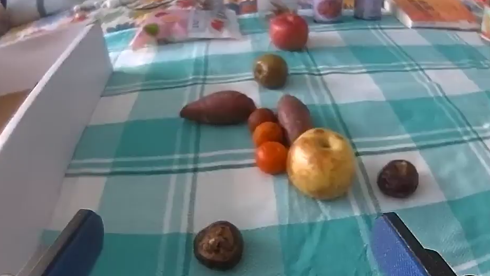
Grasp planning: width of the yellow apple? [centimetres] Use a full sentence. The yellow apple is roughly 6 cm across.
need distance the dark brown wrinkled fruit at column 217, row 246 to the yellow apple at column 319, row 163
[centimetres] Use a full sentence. As the crow flies, the dark brown wrinkled fruit at column 217, row 246 to the yellow apple at column 319, row 163 is 10 cm.
